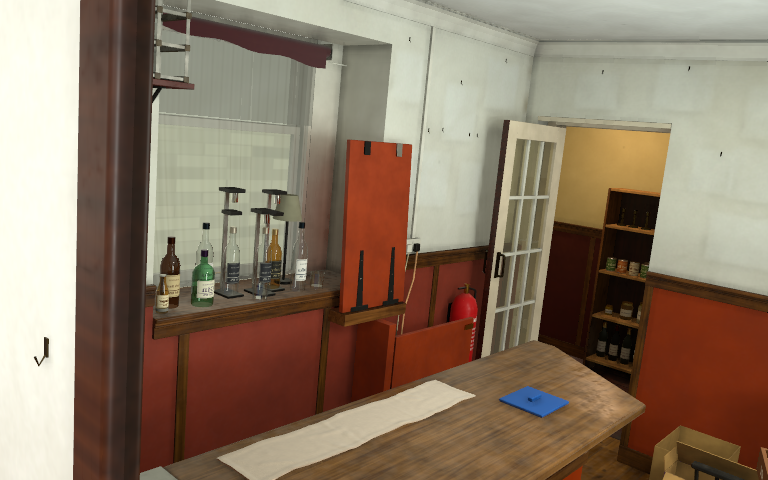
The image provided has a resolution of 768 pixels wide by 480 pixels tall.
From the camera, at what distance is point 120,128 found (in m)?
0.470

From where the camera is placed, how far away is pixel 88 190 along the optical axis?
19.51 inches

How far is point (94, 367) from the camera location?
0.507m

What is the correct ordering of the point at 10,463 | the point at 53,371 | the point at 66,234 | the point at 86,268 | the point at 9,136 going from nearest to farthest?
the point at 86,268 < the point at 66,234 < the point at 53,371 < the point at 9,136 < the point at 10,463

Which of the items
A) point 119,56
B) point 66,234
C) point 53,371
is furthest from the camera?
point 53,371

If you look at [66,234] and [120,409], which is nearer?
[120,409]

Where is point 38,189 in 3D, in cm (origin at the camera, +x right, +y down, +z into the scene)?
(-34.9, -5.1, 65.4)

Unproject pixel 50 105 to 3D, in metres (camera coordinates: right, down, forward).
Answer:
(-0.320, -0.129, 0.621)

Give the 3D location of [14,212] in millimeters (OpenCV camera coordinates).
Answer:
(-401, -30, 704)

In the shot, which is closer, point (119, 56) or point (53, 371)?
point (119, 56)

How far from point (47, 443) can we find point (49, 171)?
0.934ft

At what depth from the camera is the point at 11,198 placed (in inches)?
27.85

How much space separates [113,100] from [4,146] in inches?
13.13

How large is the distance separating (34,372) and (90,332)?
0.242 m

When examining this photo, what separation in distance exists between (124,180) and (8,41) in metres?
0.336

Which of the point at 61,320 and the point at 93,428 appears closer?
the point at 93,428

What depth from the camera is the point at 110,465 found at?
0.512 m

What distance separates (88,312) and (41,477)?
0.305 m

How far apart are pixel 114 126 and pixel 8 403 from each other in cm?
46.3

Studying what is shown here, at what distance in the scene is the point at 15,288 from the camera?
0.715m

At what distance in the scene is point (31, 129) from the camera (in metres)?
0.657

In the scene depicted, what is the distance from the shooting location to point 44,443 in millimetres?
684

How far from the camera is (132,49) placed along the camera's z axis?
46.6cm
